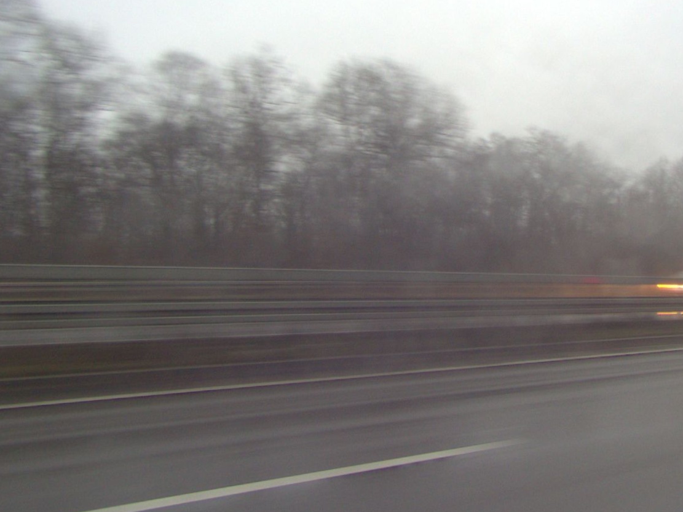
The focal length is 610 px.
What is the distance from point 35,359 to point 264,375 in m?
2.81

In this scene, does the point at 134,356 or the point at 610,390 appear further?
the point at 134,356

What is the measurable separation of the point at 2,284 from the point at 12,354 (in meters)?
0.94

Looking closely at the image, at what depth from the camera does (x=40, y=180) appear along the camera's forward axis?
36.9 metres

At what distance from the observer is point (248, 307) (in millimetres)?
9703

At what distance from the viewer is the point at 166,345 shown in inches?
348

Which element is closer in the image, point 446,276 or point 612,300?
point 446,276

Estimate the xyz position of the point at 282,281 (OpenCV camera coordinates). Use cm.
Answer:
(-95, 41, 1012)

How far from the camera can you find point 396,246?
4187cm

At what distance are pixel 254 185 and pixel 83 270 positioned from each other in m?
34.3

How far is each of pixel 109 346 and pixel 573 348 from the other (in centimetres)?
774

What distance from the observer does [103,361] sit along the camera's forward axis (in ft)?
27.0

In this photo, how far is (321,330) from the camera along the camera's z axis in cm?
1060

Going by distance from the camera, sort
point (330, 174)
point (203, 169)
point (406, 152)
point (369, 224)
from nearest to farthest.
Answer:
point (406, 152) → point (330, 174) → point (203, 169) → point (369, 224)

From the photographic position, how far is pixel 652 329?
13.0 m

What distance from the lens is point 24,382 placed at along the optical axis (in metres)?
7.60

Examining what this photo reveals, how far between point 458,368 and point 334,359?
1.92m

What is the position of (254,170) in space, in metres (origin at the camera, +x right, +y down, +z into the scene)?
(-5.86, -5.66, 42.73)

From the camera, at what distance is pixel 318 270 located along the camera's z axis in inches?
410

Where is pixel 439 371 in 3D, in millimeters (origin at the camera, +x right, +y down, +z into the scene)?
(1486, 1671, 8974)

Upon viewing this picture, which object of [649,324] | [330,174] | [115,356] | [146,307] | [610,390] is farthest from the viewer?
[330,174]

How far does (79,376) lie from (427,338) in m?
5.45

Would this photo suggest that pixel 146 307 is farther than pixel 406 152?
No
